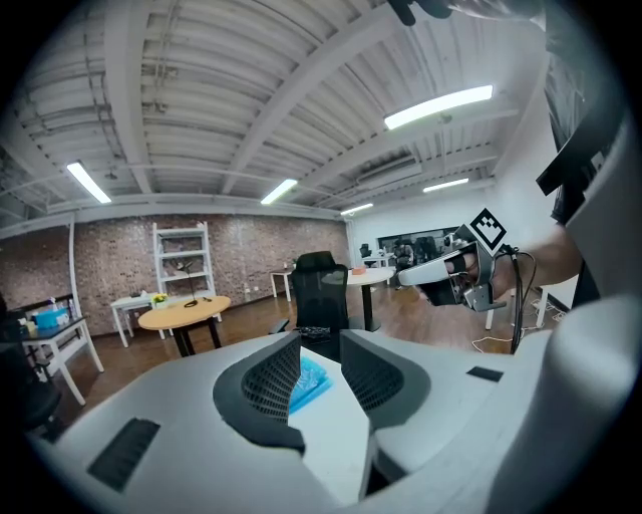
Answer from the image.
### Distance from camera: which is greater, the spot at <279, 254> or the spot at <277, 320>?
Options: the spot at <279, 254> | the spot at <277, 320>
the spot at <279, 254>

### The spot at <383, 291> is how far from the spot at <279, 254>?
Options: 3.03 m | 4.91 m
3.03 m

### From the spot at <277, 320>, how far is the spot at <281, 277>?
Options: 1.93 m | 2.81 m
1.93 m

